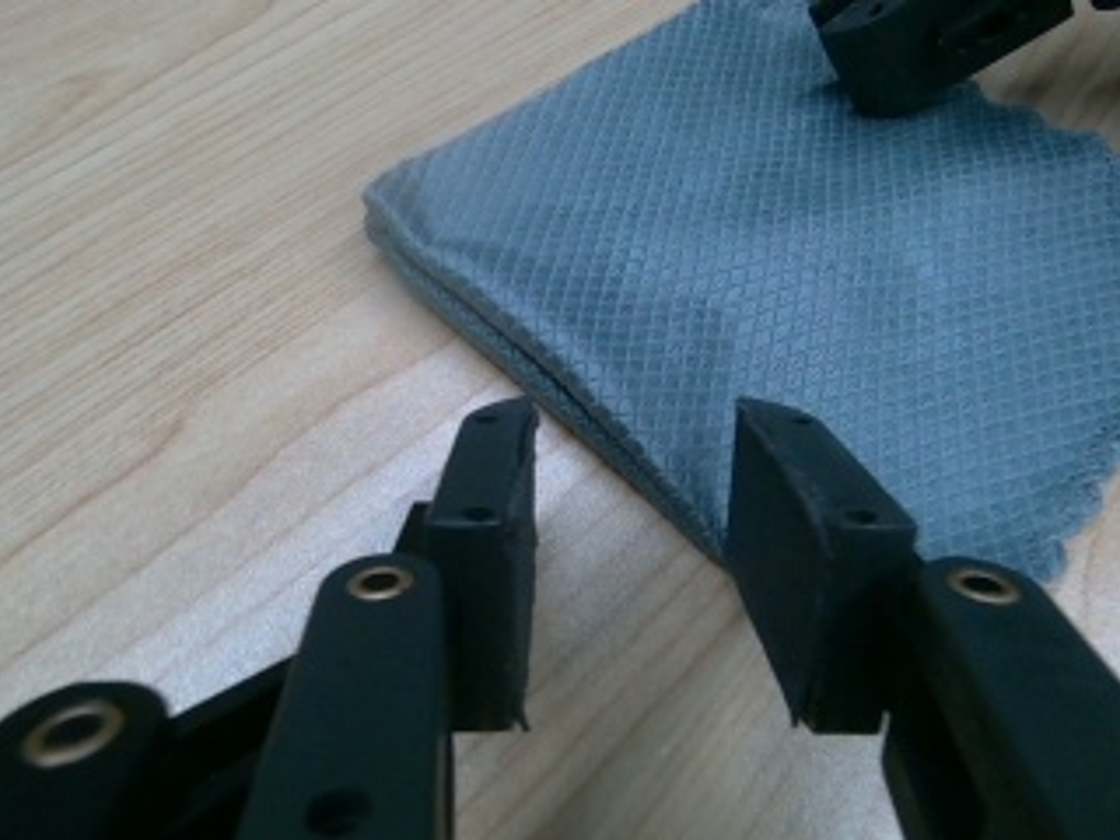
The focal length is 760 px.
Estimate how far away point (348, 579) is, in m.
0.068
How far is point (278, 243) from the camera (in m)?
0.144
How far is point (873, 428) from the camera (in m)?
0.112
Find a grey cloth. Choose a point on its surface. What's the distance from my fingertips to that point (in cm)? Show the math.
Where the fingertips would meet: pixel (625, 471), depth: about 11.4 cm
Grey cloth: pixel (698, 243), depth: about 13.7 cm
Forward = object depth - fingertip depth = 13.7 - 11.4 = 2.3 cm
Right of the fingertips: about 1.5 cm
Down from the fingertips: about -4.0 cm
Total distance = sqrt(forward^2 + right^2 + down^2) = sqrt(2.3^2 + 1.5^2 + (-4.0)^2) = 4.9 cm
